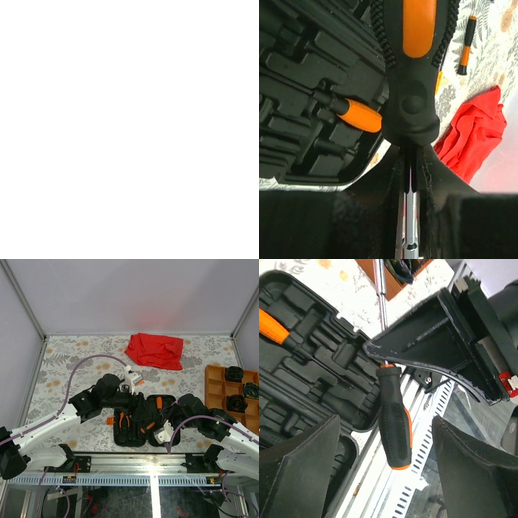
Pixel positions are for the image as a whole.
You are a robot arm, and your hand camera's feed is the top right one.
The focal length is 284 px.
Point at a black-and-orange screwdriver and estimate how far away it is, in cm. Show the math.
Location: (409, 16)
Edge pixels: (377, 37), (451, 37)
Span in pixels = 451 - 377 = 74 px
Physical span: about 2.4 cm
Depth = focal length * physical span / span in pixels = 284 * 2.4 / 74 = 9.2 cm
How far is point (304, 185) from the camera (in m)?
0.280
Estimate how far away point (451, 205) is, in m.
0.033
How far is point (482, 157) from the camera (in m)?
0.651
